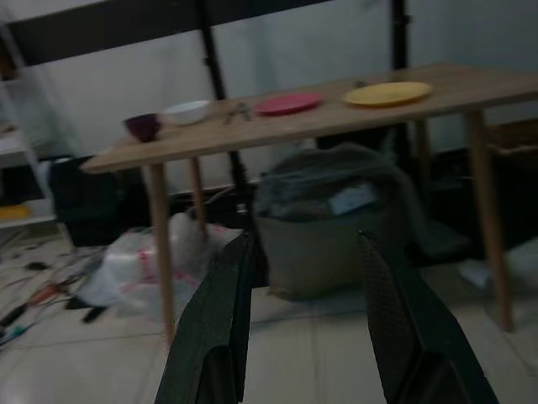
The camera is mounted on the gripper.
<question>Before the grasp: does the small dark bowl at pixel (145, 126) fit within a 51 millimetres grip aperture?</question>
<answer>no</answer>
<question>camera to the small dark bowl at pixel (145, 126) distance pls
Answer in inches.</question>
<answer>34.6 inches</answer>
